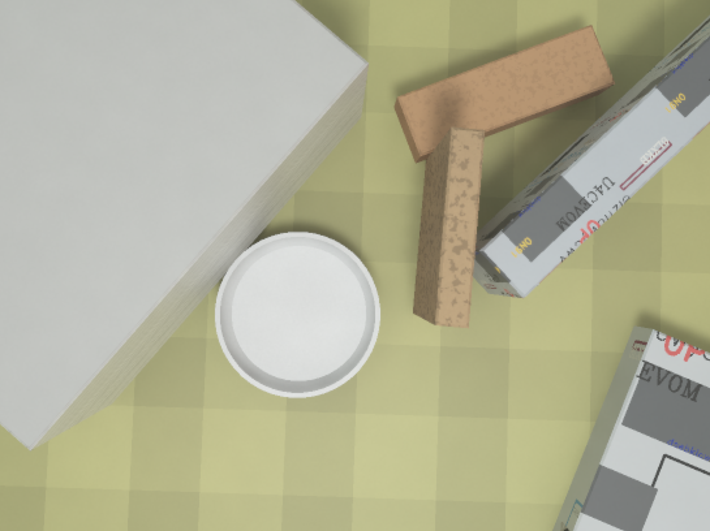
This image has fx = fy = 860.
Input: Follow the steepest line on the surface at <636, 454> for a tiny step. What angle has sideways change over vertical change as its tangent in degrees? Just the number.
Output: 90
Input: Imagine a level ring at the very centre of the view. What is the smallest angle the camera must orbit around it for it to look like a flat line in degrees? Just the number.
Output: 89
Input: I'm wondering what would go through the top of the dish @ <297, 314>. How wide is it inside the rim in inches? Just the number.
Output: 2.2
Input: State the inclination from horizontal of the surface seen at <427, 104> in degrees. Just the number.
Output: 0
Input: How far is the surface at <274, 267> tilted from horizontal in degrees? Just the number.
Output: 0
